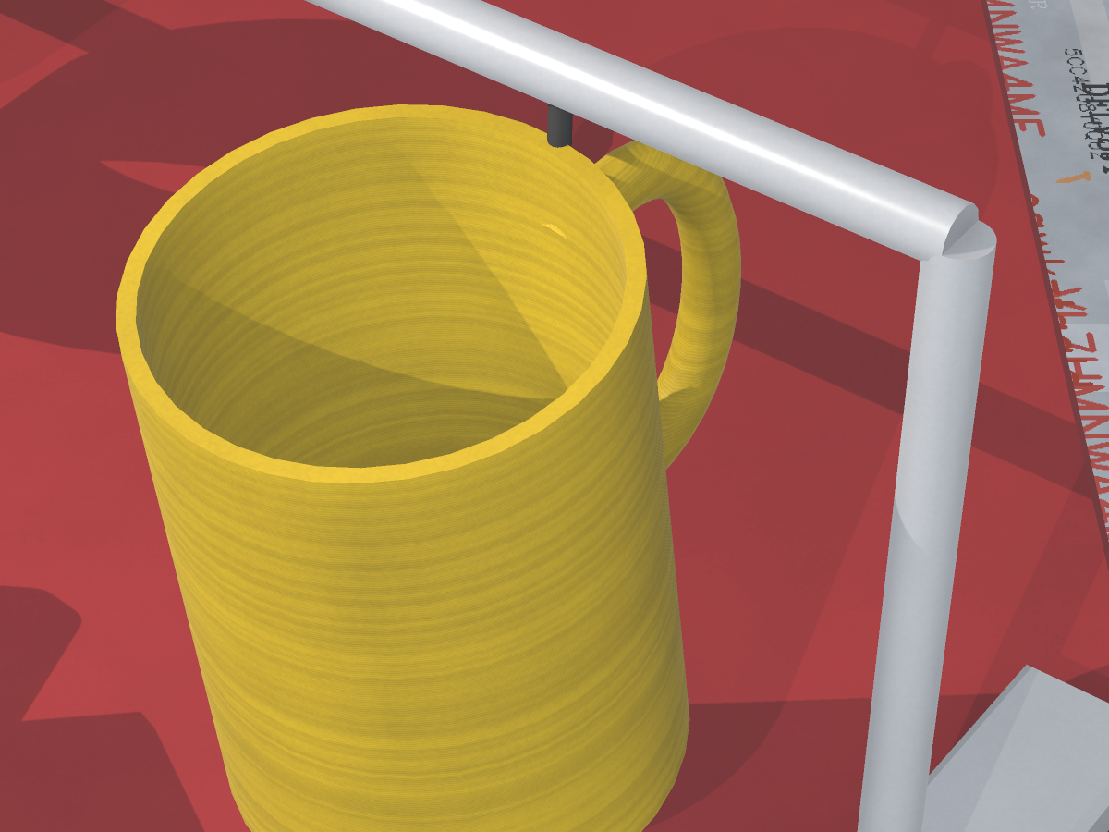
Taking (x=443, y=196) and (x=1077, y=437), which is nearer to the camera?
(x=443, y=196)

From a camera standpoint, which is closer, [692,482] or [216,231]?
[216,231]

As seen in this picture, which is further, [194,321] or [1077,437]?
[1077,437]

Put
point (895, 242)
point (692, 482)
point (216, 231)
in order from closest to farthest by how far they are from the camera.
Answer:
1. point (895, 242)
2. point (216, 231)
3. point (692, 482)

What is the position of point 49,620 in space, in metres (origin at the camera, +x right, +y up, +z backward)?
(-0.097, -0.039, -0.695)

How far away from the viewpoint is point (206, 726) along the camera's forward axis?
2.210ft

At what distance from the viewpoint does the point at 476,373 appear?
1.988ft

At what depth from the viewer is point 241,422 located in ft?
1.947

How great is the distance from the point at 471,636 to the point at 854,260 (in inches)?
10.57

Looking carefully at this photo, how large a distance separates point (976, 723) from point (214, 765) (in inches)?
5.52

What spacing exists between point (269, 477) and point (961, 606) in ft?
0.736

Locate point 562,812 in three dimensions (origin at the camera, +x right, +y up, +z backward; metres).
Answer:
(0.001, -0.063, -0.578)

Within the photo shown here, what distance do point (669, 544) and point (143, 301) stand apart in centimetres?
9.4

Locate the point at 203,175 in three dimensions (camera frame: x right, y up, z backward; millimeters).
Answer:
(-54, 37, -560)

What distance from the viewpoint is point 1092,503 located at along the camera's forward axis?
28.66 inches

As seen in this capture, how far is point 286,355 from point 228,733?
6.3 centimetres

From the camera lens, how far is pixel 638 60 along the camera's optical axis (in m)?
0.845

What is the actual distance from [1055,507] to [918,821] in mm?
148

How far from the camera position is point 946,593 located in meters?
0.560

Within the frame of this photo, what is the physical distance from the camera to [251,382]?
59.1cm

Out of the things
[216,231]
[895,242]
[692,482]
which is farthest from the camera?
[692,482]

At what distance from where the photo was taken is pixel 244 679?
0.562 m

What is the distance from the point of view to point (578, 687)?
56.0cm
